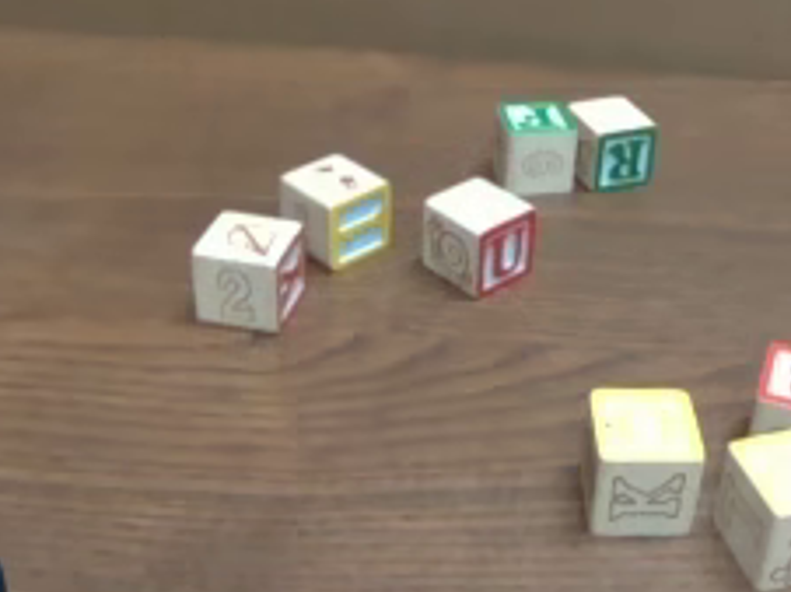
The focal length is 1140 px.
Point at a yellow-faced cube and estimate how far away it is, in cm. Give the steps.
Position in the image: (642, 450)
Opposite edges: (644, 390), (644, 534)
Size in the image = 534 - 390 = 144 px
Actual size: about 4.1 cm
Distance = focal length * actual size / size in the image = 1140 * 4.1 / 144 = 32.5 cm
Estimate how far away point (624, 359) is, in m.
0.402
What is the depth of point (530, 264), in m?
0.443
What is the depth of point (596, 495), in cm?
31.8
